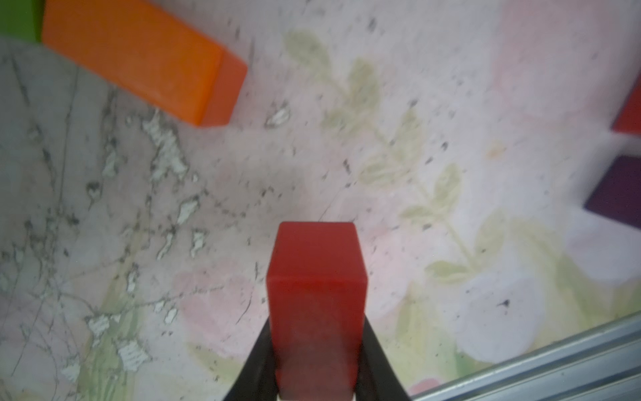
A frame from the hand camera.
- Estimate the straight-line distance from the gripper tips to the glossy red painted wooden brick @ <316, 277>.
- I estimate 44 millimetres.
